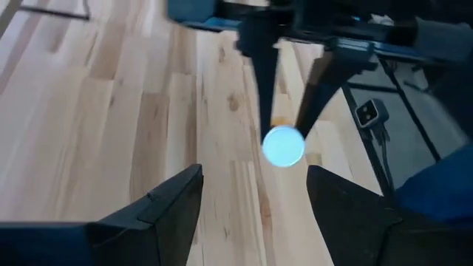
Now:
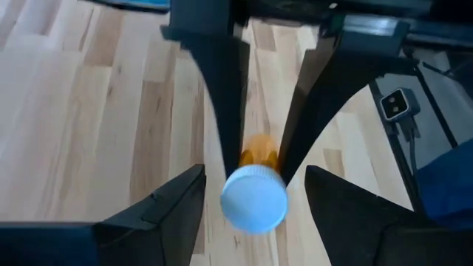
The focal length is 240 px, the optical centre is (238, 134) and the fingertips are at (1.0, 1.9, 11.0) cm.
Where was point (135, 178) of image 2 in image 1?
[134, 178]
